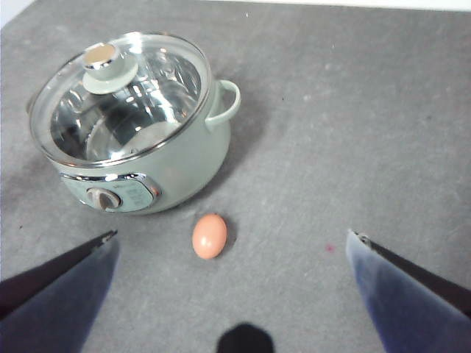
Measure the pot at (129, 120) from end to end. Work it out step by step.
Real size ≈ 23.9 cm
Edges: (70, 189), (204, 55)
Size in pixels = √((204 - 70)² + (189 - 55)²) = 190 px
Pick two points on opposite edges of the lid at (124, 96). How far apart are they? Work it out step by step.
Real size ≈ 23.3 cm
Edges: (32, 135), (207, 62)
Size in pixels = √((207 - 32)² + (135 - 62)²) = 190 px
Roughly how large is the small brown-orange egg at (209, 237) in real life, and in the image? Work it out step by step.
Real size ≈ 5.4 cm
Edges: (209, 214), (209, 258)
Size in pixels = 258 - 214 = 44 px
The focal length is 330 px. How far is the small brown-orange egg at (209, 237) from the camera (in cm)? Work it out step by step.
Distance = focal length · real size / size in pixels = 330 · 5.4 / 44 = 40.5 cm
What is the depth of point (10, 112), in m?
0.650
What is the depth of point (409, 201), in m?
0.423
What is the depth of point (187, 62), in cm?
45.0
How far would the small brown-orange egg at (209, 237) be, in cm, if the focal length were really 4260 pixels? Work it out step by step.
Distance = focal length · real size / size in pixels = 4260 · 5.4 / 44 = 522.8 cm
